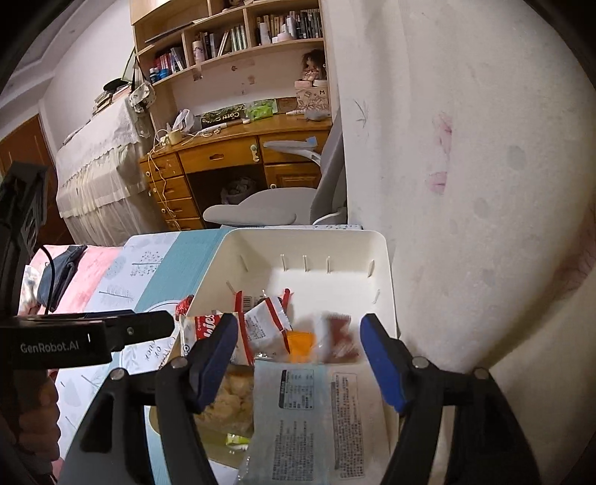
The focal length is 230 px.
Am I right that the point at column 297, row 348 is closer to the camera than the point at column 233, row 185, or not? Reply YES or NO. YES
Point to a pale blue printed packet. column 298, row 410
